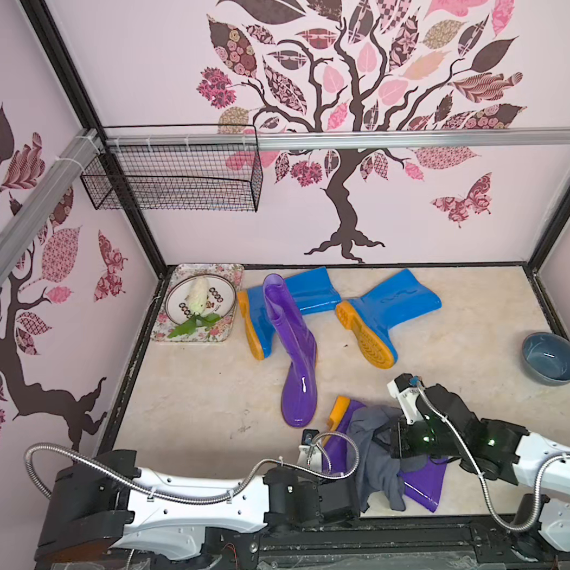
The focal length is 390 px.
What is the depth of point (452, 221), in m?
1.179
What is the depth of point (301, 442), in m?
0.723
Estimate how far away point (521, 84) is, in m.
0.866
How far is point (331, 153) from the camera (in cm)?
100.2
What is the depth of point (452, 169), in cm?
104.1
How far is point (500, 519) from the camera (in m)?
0.538
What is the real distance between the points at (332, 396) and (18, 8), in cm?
97.7
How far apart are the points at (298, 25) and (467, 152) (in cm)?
49.7
